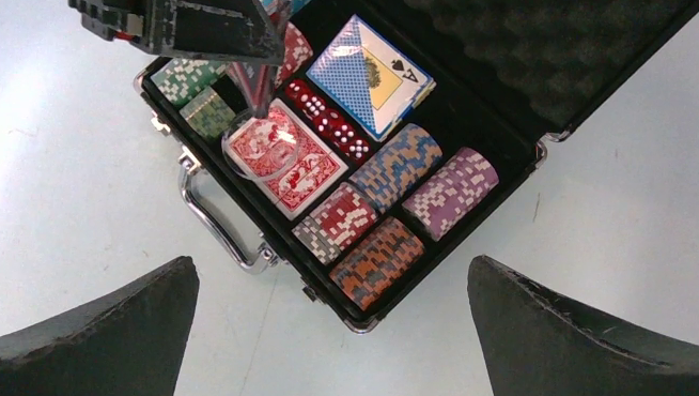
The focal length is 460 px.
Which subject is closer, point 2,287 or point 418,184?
point 418,184

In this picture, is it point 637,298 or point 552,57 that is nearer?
point 552,57

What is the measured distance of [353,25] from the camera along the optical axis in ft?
1.284

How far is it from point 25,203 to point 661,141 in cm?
56.7

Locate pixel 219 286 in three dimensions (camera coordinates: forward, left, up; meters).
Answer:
(0.385, 0.111, -0.075)

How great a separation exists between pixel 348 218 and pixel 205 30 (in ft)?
0.557

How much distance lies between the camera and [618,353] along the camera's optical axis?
0.238ft

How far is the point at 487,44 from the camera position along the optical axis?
14.36 inches

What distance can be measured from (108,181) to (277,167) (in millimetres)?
167

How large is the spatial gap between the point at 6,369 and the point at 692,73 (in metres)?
0.508

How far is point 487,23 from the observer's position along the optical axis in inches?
13.78

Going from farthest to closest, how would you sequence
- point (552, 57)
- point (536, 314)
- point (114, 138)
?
point (114, 138), point (552, 57), point (536, 314)

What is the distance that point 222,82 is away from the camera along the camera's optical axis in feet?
1.337

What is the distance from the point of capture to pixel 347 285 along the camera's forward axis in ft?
1.093

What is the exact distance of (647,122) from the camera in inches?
15.78

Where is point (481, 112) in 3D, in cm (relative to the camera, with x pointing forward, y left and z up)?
(37.1, -10.4, 6.7)

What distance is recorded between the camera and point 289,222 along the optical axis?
368 millimetres

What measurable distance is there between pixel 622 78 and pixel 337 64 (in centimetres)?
21.0

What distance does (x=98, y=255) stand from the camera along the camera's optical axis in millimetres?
398

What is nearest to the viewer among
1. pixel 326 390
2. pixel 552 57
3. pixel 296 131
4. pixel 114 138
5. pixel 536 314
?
pixel 536 314

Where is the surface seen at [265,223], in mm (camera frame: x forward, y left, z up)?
(362, 67, -20)

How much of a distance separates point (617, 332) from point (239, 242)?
34.0cm

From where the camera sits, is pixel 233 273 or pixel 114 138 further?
pixel 114 138
